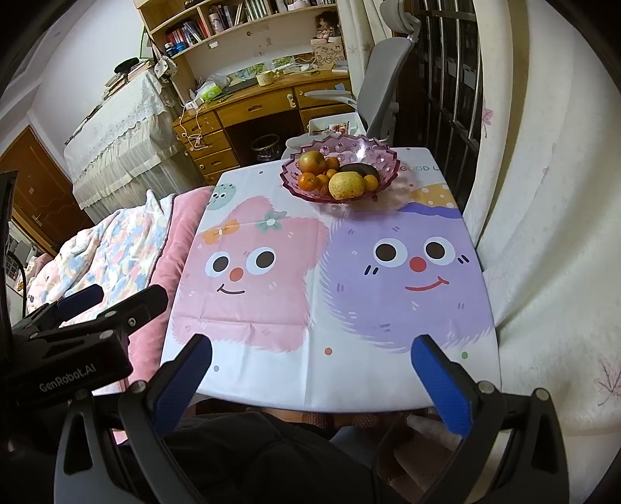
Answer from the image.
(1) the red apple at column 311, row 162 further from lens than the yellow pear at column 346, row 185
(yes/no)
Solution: yes
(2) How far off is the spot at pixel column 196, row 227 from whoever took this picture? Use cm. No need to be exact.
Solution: 83
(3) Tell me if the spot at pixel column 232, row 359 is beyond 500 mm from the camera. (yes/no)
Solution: no
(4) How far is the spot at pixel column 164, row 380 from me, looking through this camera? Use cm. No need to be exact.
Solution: 8
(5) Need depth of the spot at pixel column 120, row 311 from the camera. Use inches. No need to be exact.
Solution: 4
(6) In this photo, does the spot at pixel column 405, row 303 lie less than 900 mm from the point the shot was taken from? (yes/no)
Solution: yes
